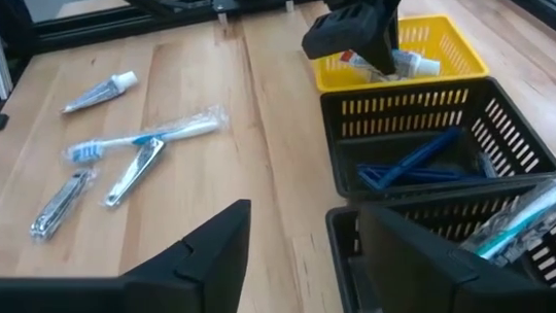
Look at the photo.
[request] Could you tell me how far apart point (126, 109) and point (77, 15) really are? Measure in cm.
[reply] Approx. 26.7 centimeters.
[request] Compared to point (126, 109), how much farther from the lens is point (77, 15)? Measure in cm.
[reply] Approx. 14.1 centimeters.
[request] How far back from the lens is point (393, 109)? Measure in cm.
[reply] Approx. 31.2 centimeters.
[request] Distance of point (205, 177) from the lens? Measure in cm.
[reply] Approx. 32.3 centimeters.
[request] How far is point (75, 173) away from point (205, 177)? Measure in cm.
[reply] Approx. 13.7 centimeters.
